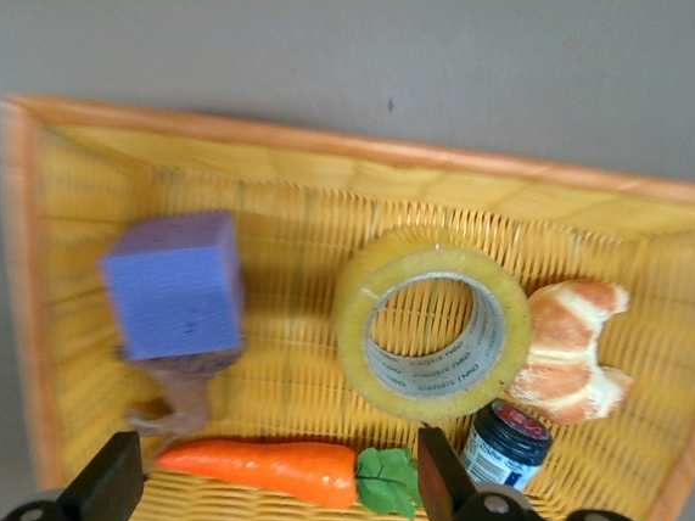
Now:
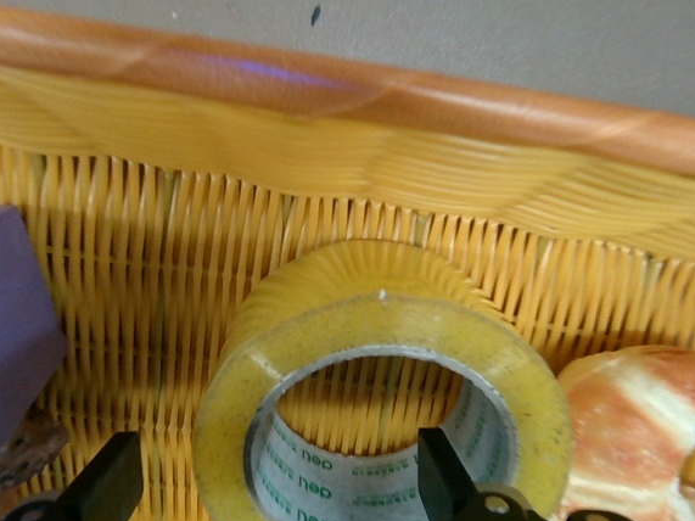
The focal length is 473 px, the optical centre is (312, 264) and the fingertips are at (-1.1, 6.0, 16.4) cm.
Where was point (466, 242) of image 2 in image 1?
[473, 225]
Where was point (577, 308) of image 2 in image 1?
[536, 262]
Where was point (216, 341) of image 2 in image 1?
[329, 287]
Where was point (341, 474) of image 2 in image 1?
[403, 364]
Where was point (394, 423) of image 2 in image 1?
[432, 336]
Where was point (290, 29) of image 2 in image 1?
[378, 114]
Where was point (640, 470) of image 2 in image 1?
[568, 341]
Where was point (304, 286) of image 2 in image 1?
[387, 249]
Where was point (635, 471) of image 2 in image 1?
[566, 342]
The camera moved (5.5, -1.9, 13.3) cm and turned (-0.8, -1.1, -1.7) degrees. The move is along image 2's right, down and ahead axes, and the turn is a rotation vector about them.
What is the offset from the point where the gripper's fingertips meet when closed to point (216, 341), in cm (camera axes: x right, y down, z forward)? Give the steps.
Same point in image 1: (329, 287)
Lens distortion: small
With the camera's turn undone = (329, 287) rotated by (0.8, 1.1, 1.7) degrees = (337, 281)
Shift in x = 337 - 216 = 121 px
Pixels from centre = 337 - 312 = 25 px
Depth = (focal length * move right - pixels from centre * move ahead) / shift = (473 * 5.5 - 25 * 13.3) / 121 = (2601.5 - 332.5) / 121 = 2269 / 121 = 18.8 cm
Right of the camera = (x - centre x) * depth / focal length = (216 - 312) * 18.8 / 473 = -3.8 cm
Down from the camera = (y - centre y) * depth / focal length = (341 - 264) * 18.8 / 473 = 3.1 cm
From the fingertips = (right, down, depth) - fingertips = (-3.8, 3.1, 18.8) - (-1.1, 6.0, 16.4) = (-2.7, -2.9, 2.4) cm
Would the fingertips close on that exact spot? no
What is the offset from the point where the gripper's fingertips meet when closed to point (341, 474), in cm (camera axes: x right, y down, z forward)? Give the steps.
Same point in image 1: (403, 364)
Lens distortion: small
With the camera's turn undone = (403, 364) rotated by (0.8, 1.1, 1.7) degrees = (409, 360)
Shift in y = 360 - 474 = -114 px
Pixels from centre = 360 - 264 = 96 px
Depth = (focal length * move down - pixels from centre * move ahead) / shift = (473 * (-1.9) - 96 * 13.3) / (-114) = (-898.7 - 1276.8) / (-114) = -2175.5 / (-114) = 19.1 cm
Right of the camera = (x - centre x) * depth / focal length = (341 - 312) * 19.1 / 473 = 1.2 cm
Down from the camera = (y - centre y) * depth / focal length = (474 - 264) * 19.1 / 473 = 8.5 cm
From the fingertips = (right, down, depth) - fingertips = (1.2, 8.5, 19.1) - (-1.1, 6.0, 16.4) = (2.3, 2.5, 2.7) cm
Would the fingertips close on that exact spot? no
